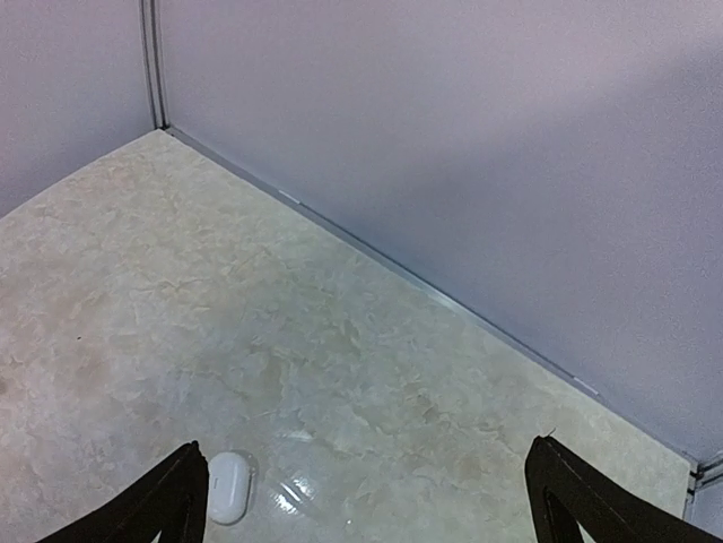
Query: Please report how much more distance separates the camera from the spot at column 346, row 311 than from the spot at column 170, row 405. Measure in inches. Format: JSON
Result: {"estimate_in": 4.5}
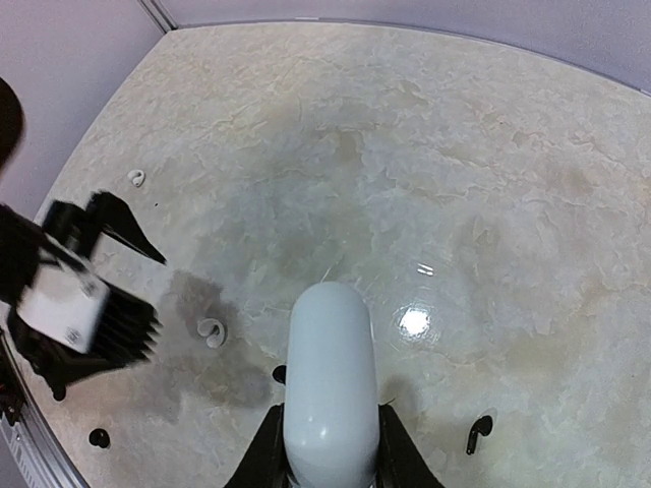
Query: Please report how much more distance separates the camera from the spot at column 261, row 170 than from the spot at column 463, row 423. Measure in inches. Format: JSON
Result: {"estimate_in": 5.7}
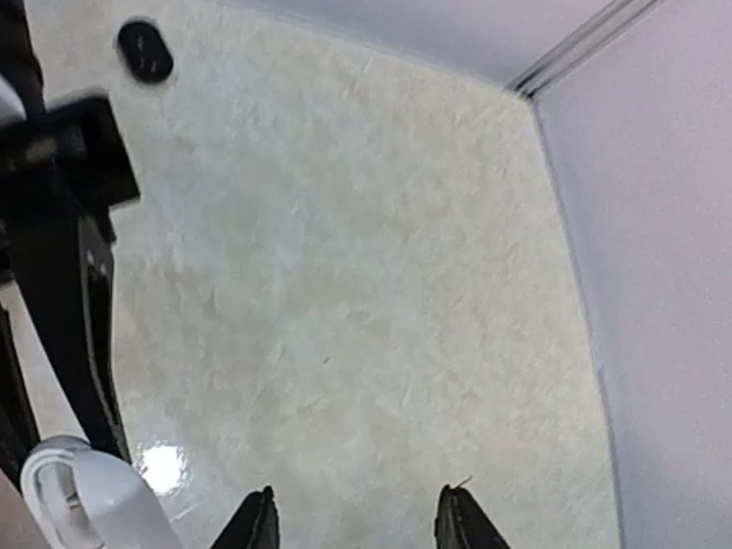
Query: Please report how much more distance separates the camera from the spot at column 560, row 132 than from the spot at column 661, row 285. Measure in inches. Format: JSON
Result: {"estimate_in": 5.5}
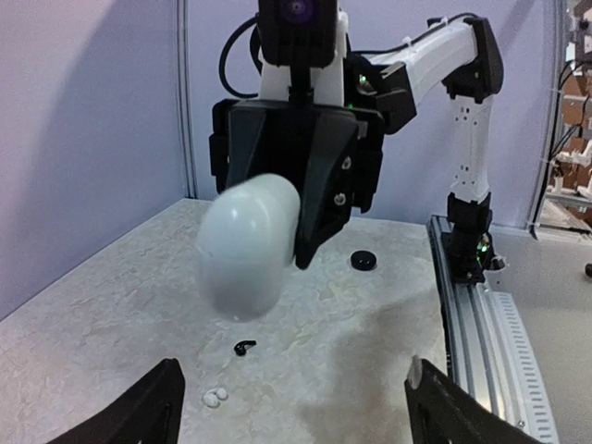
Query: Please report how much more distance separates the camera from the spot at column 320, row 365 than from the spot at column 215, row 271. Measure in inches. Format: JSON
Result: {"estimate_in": 11.6}
